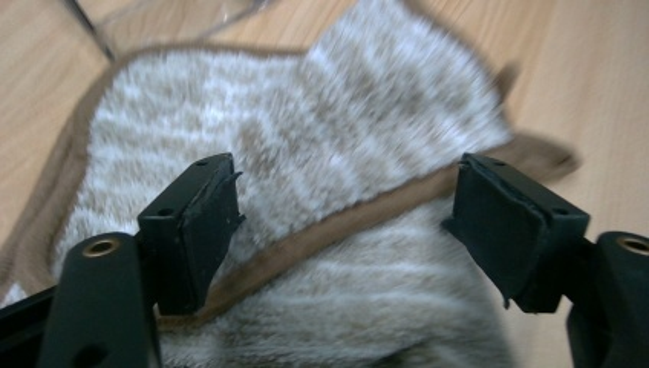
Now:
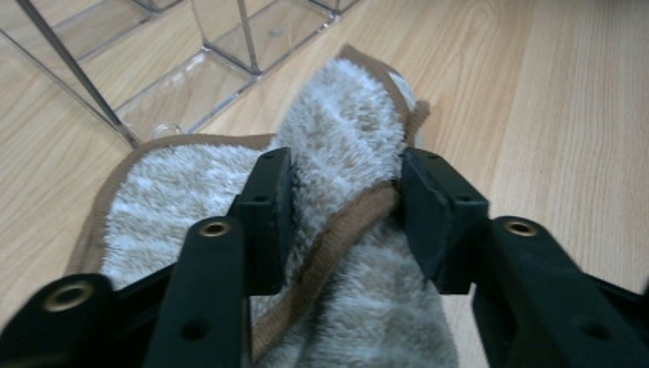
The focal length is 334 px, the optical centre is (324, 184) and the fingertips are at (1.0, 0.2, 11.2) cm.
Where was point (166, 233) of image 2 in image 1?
[156, 144]
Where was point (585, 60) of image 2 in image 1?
out of view
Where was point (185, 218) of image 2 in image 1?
[179, 130]
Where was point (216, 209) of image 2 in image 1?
[212, 124]
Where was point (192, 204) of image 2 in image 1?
[186, 117]
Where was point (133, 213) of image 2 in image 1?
[120, 123]
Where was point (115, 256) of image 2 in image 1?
[100, 167]
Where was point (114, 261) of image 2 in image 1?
[98, 171]
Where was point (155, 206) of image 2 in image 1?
[144, 115]
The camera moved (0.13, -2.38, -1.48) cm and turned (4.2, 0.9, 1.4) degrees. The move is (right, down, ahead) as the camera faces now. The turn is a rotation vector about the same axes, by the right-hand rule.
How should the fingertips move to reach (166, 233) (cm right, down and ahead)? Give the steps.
Match in image 1: (156, 144)
Lens distortion: small
Without the rotation = (156, 144) rotated by (-4.2, -0.9, -1.4) degrees = (150, 173)
Parallax in y = 173 - 233 = -60 px
Pixels from centre = 173 - 184 = -11 px
Depth = (focal length × move down - pixels from centre × move ahead) / parallax = (334 × (-2.38) - (-11) × (-1.48)) / (-60) = (-794.92 - 16.28) / (-60) = -811.2 / (-60) = 13.5 cm
Right of the camera = (x - centre x) × depth / focal length = (166 - 324) × 13.5 / 334 = -6.4 cm
Down from the camera = (y - centre y) × depth / focal length = (233 - 184) × 13.5 / 334 = 2.0 cm
From the fingertips = (right, down, depth) - fingertips = (-6.4, 2.0, 13.5) - (1.0, 0.2, 11.2) = (-7.4, 1.8, 2.3) cm
Would the fingertips close on that exact spot? no
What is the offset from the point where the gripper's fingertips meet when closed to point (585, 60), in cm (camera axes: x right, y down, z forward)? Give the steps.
Match in image 1: out of view, so can't triangulate
Depth ≈ 21.6 cm
Right of the camera ≈ 17.1 cm
Down from the camera ≈ -8.1 cm
From the fingertips = (right, down, depth) - fingertips = (17.1, -8.1, 21.6) - (1.0, 0.2, 11.2) = (16.1, -8.3, 10.4) cm
Would the fingertips close on that exact spot? no
